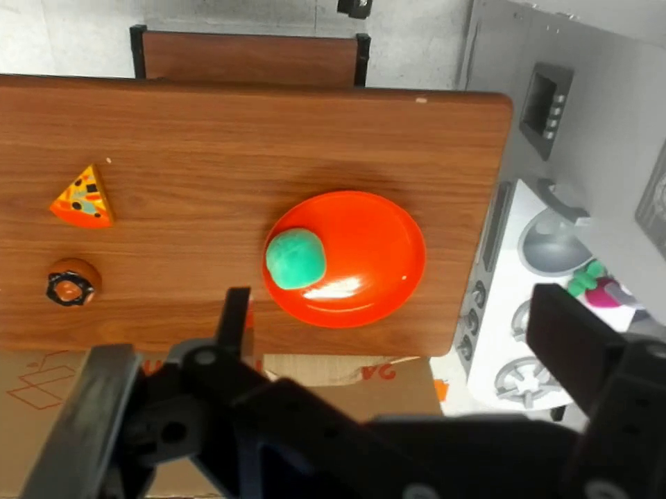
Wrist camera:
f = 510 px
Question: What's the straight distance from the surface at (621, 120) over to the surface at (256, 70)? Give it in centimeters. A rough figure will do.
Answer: ~75 cm.

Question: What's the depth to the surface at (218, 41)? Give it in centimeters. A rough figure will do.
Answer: ~107 cm.

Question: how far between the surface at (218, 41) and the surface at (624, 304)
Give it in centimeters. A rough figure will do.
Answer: ~92 cm.

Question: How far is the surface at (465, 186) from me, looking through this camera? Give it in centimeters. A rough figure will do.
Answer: ~54 cm.

